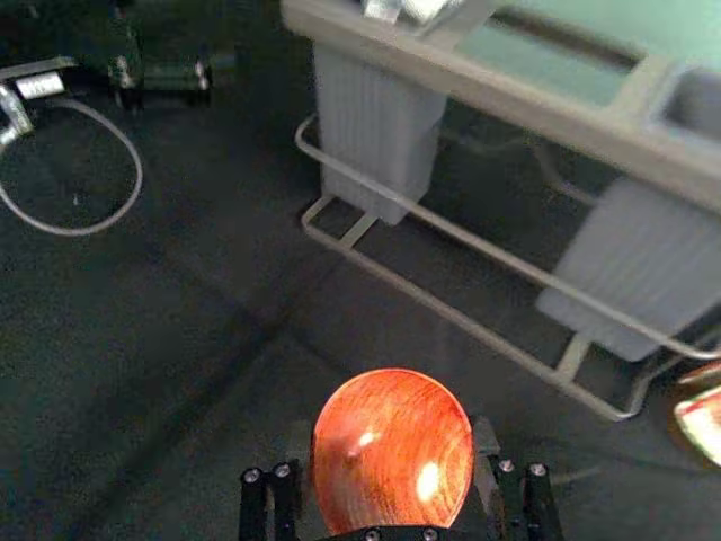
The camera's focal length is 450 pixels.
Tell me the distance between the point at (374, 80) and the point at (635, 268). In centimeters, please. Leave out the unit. 14.2
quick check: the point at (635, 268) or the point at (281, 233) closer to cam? point at (635, 268)
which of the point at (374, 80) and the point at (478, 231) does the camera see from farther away point at (478, 231)
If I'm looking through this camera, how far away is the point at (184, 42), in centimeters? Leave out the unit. 46.6
